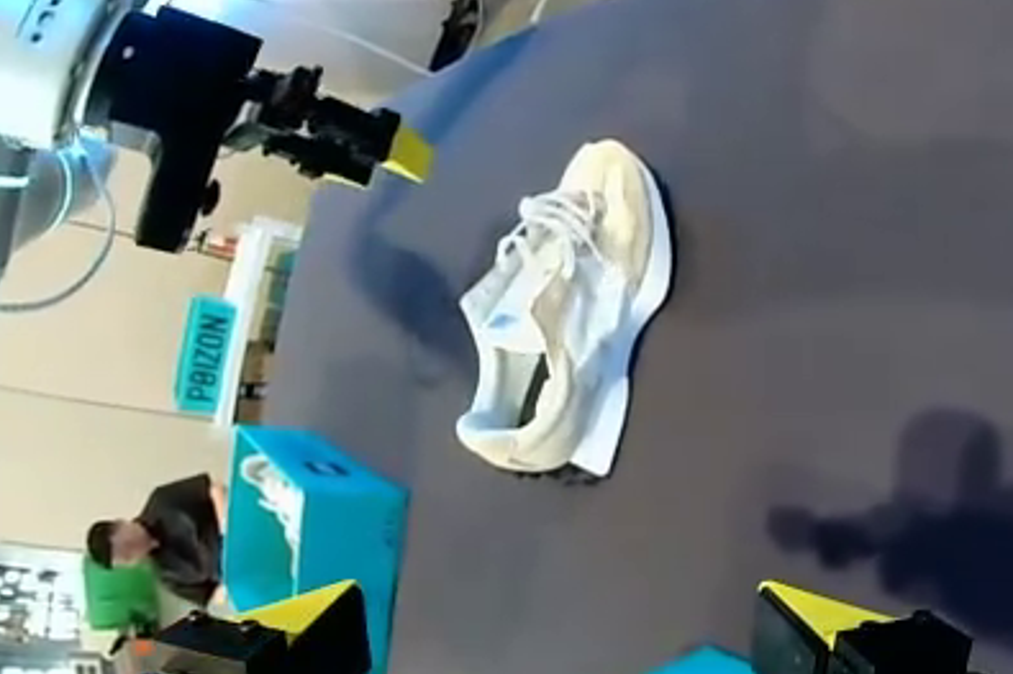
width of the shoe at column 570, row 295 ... 0.128 m
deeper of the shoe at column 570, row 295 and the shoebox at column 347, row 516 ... The shoebox
